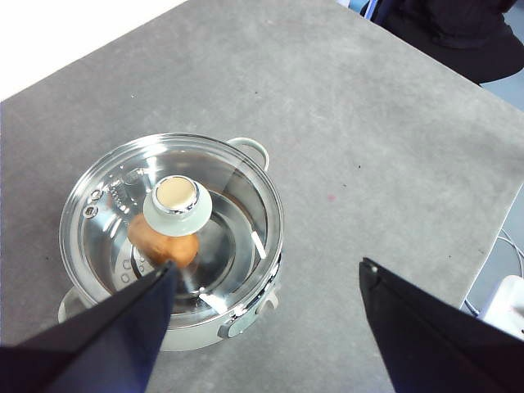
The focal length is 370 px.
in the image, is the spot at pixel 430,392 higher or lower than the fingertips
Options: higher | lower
lower
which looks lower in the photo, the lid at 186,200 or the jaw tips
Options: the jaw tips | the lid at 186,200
the jaw tips
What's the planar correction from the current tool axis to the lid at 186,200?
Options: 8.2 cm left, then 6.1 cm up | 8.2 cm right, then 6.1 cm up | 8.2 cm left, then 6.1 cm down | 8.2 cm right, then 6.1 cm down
8.2 cm left, then 6.1 cm down
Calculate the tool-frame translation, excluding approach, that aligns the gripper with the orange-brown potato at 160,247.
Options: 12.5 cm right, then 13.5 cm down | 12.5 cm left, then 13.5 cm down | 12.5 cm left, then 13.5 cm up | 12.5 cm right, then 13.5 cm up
12.5 cm left, then 13.5 cm down
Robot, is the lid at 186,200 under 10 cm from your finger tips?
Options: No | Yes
No
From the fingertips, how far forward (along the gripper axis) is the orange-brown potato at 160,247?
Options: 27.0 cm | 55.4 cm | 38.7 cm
27.0 cm
